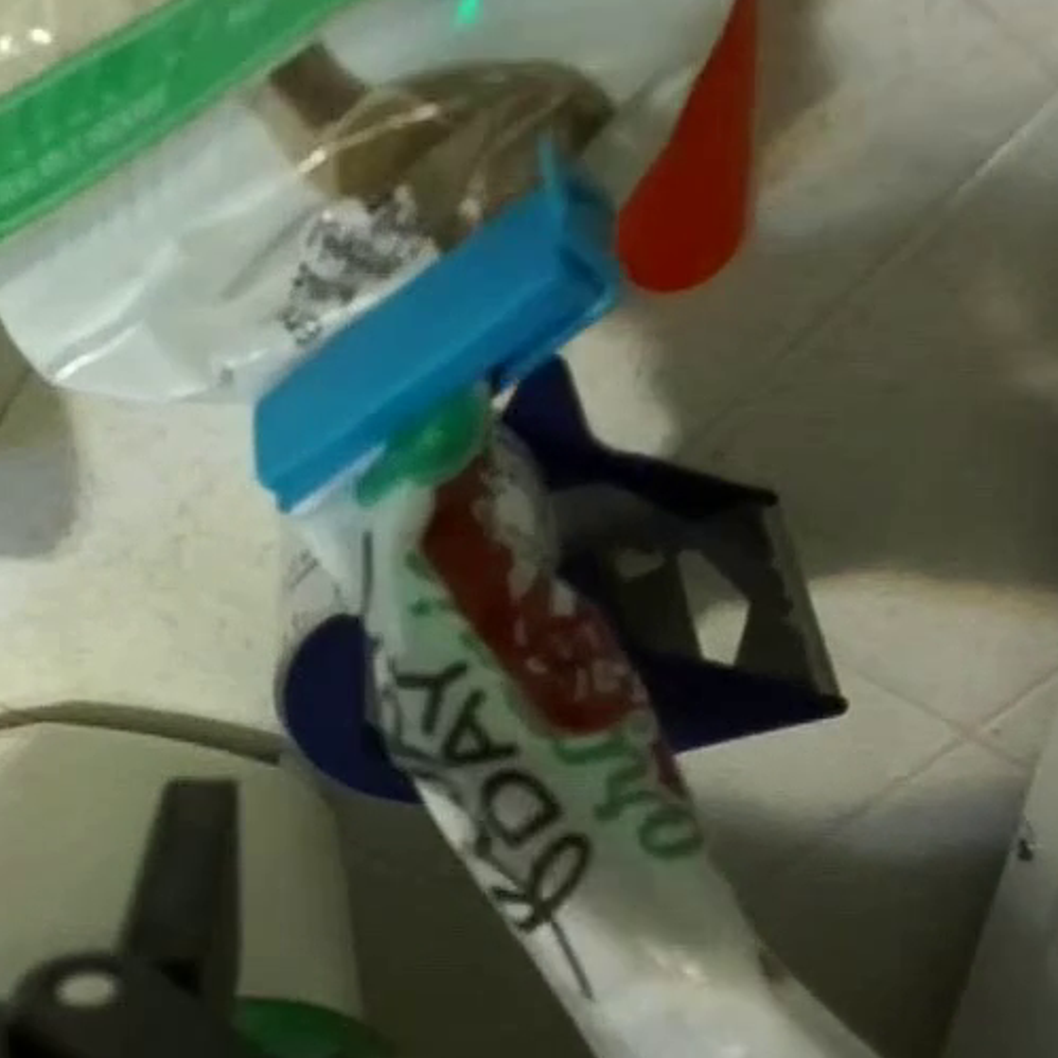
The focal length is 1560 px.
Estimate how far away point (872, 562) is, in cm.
30.9
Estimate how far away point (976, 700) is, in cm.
33.7
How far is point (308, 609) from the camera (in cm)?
24.9
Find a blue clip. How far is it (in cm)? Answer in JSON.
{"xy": [512, 293], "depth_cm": 16.6}
